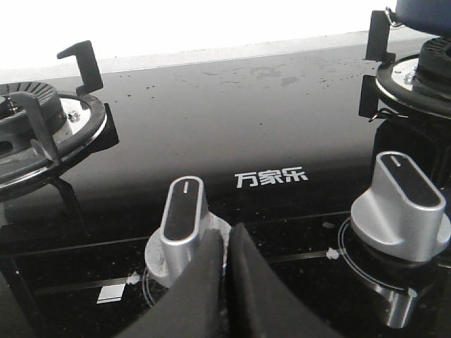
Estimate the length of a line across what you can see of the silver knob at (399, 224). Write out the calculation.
True size ≈ 3.8 cm
Endpoints: (385, 253), (424, 175)
Size in the image = √((424 − 385)² + (253 − 175)²) = 87 px
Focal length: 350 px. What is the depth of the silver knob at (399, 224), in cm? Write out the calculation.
Distance = focal length × true size ÷ size in the image = 350 × 3.8 ÷ 87 = 15.3 cm
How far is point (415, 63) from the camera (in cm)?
36.9
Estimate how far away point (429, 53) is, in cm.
31.6
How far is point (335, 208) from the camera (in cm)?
20.2
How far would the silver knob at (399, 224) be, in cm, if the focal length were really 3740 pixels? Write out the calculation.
Distance = focal length × true size ÷ size in the image = 3740 × 3.8 ÷ 87 = 163.4 cm
